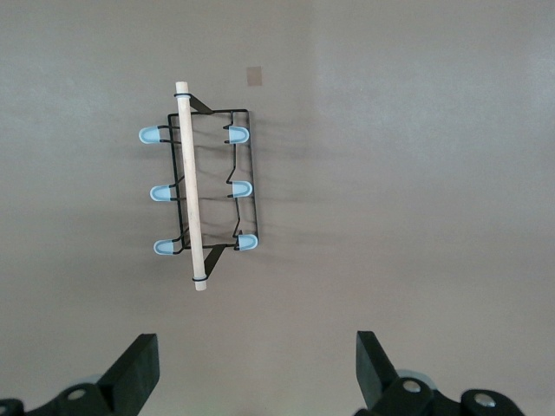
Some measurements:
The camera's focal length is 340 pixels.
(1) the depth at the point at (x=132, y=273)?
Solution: 59.4 centimeters
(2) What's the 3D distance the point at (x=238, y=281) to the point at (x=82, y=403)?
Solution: 50.8 centimeters
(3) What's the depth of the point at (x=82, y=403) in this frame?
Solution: 9.9 centimeters
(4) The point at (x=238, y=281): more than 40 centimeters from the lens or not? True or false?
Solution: true
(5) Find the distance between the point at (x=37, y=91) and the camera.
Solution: 53.9 centimeters
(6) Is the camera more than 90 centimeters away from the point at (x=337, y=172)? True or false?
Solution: false
